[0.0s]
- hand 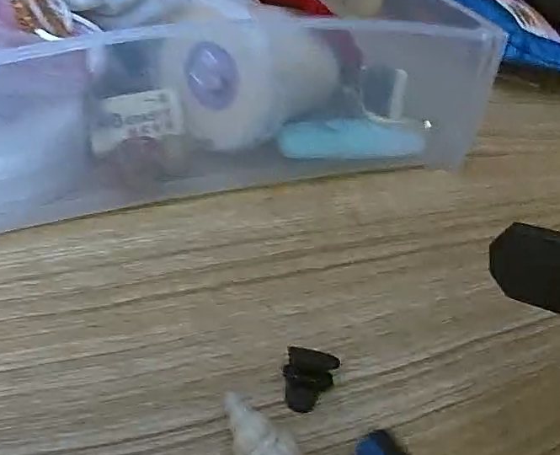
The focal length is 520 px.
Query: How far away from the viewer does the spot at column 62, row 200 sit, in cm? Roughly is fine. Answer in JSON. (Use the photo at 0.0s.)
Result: {"answer_cm": 18}
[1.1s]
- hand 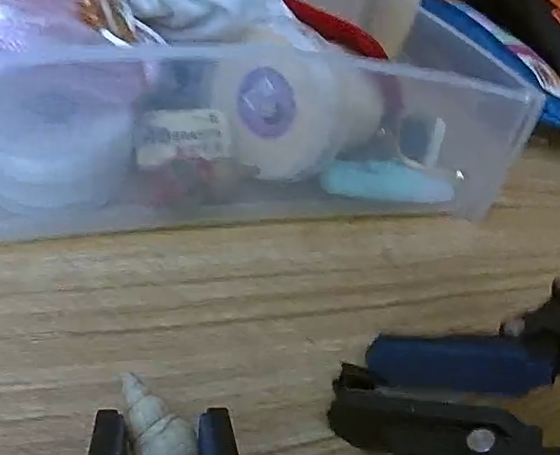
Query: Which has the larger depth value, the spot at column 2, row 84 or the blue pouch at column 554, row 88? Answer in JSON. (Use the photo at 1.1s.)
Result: {"answer": "blue pouch at column 554, row 88"}
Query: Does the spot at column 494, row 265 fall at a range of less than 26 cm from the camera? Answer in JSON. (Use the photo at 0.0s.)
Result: {"answer": true}
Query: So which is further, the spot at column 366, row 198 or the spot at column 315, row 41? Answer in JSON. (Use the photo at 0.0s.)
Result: {"answer": "spot at column 366, row 198"}
